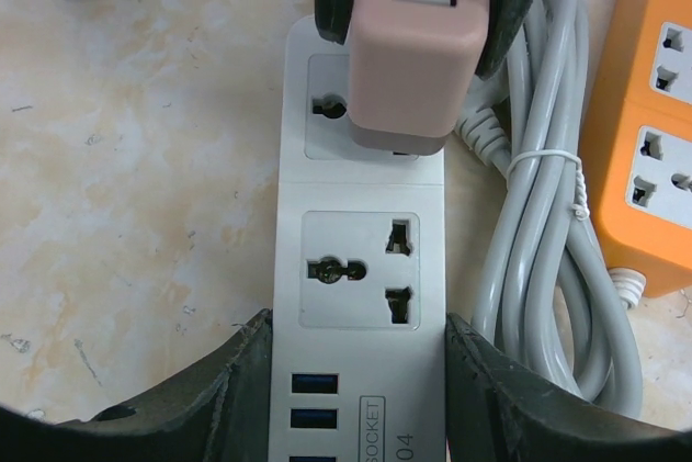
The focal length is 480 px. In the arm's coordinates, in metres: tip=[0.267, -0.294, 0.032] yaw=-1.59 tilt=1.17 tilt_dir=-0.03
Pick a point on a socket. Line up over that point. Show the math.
Socket: pixel (356, 428)
Where the gripper would land: (359, 324)
Offset right in the picture: about 0.000 m
Offset up in the picture: about -0.030 m
Picture right, in the arm's axes = (cos(yaw), sin(yaw)) = (cos(-1.59), sin(-1.59)) = (-0.019, -1.000)
Picture up, in the arm's axes = (-sin(yaw), cos(yaw)) = (1.000, -0.019)
Move = offset right * picture right + offset up * picture up = 0.000 * (-0.019, -1.000) + (-0.030) * (1.000, -0.019) = (-0.030, 0.001) m
Goal = tip + move = (0.267, -0.294) + (-0.030, 0.001) = (0.237, -0.293) m
Distance to move = sqrt((-0.030)^2 + 0.001^2) = 0.030 m
Lined up already (within 0.02 m)? 0.030 >= 0.02, so no
